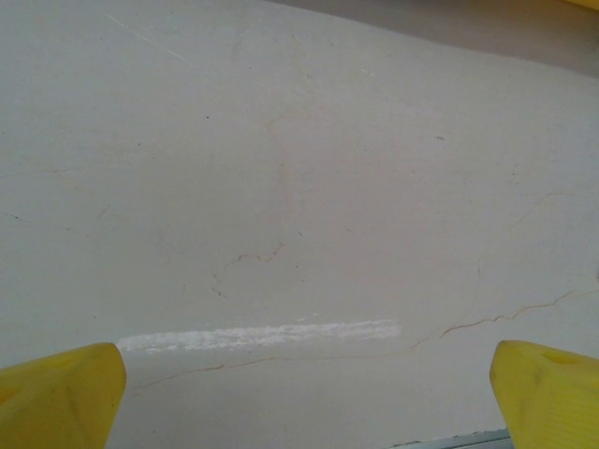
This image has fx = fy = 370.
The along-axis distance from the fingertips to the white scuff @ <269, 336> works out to 6.1cm.
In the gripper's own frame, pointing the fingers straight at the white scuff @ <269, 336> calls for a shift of 1.6cm left and 4.8cm down.
